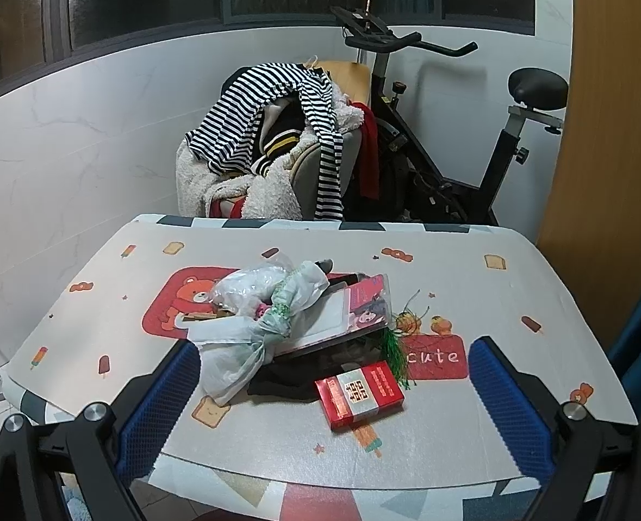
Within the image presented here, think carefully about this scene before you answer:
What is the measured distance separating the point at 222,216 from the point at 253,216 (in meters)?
0.166

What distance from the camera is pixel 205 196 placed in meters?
1.024

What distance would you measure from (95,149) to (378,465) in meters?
1.244

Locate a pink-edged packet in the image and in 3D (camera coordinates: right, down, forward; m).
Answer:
(362, 306), at (0.051, 0.055, 0.399)

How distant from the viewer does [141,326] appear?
19.01 inches

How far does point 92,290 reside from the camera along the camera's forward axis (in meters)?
0.555

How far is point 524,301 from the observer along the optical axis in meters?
0.476

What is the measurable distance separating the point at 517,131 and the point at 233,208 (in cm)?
89.2

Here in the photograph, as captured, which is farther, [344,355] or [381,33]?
[381,33]

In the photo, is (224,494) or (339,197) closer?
(224,494)

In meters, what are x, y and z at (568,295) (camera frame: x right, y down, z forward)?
(0.440, 0.067, 0.474)

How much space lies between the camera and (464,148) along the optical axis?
1.257m

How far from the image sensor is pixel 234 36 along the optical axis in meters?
1.082

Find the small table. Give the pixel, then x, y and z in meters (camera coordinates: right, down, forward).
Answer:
[444, 450], at (0.131, 0.208, 0.303)

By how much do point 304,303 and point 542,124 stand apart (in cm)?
111.4

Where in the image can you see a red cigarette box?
[360, 393]

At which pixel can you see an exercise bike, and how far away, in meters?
(499, 163), 0.914 meters

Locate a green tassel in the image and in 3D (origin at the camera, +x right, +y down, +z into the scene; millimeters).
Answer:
(398, 352), at (101, 122, 422)

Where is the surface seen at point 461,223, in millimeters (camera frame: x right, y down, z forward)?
(503, -131, 1115)

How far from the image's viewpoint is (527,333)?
420mm

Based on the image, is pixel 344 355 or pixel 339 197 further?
pixel 339 197

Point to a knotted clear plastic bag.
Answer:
(254, 330)

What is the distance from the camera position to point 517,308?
0.463 meters
